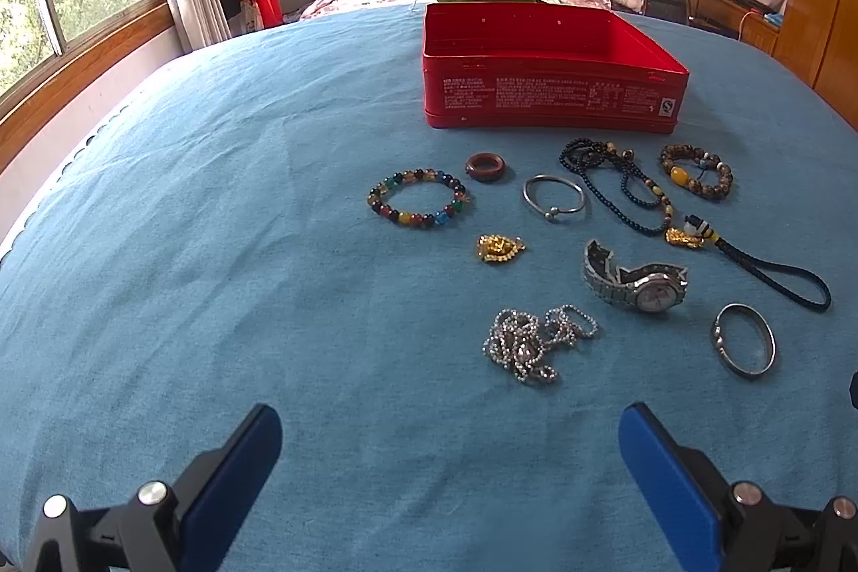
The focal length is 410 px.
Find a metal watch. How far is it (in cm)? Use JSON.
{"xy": [638, 282], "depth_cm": 21.1}
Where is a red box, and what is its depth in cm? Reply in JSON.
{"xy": [551, 86], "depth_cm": 31.3}
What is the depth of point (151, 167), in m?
0.359
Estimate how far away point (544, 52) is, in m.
0.471
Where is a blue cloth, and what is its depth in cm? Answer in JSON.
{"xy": [183, 258], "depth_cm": 26.6}
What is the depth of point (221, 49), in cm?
64.0
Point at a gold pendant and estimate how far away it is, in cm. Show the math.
Pixel: (500, 248)
Edges: (475, 249), (526, 249)
Apparent size = 526 - 475 = 51 px
Physical size ≈ 3.3 cm
Depth = focal length × physical size / apparent size = 410 × 3.3 / 51 = 26.5 cm
